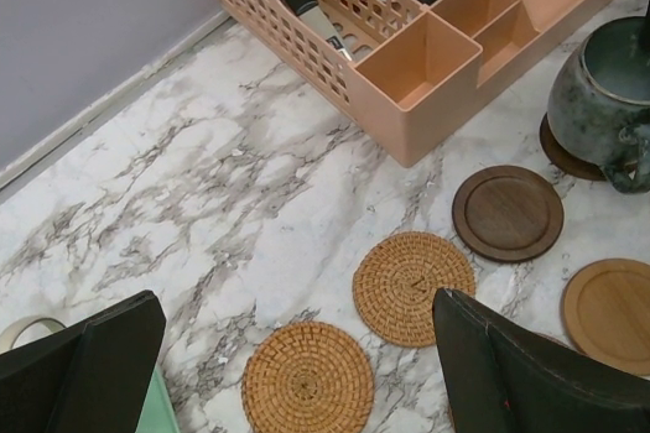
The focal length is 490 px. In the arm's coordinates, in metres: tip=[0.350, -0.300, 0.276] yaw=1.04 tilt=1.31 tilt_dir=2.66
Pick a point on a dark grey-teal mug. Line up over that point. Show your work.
Dark grey-teal mug: at (622, 98)
Spot straight below the gripper: (369, 396)
Gap right in the picture ~ 0.189 m
Gap up in the picture ~ 0.176 m
Picture right, in the arm's axes = (cos(yaw), sin(yaw)) = (cos(1.04), sin(1.04)) = (0.506, 0.862)
Picture up, in the arm's axes = (-sin(yaw), cos(yaw)) = (-0.862, 0.506)
Move = gap right * picture right + gap up * picture up = 0.189 * (0.506, 0.862) + 0.176 * (-0.862, 0.506) = (-0.056, 0.252) m
New position = tip + move = (0.350, -0.300) + (-0.056, 0.252) = (0.294, -0.048) m
Distance to move = sqrt((-0.056)**2 + 0.252**2) = 0.258 m
Already lined up (within 0.02 m)? 0.258 >= 0.02, so no
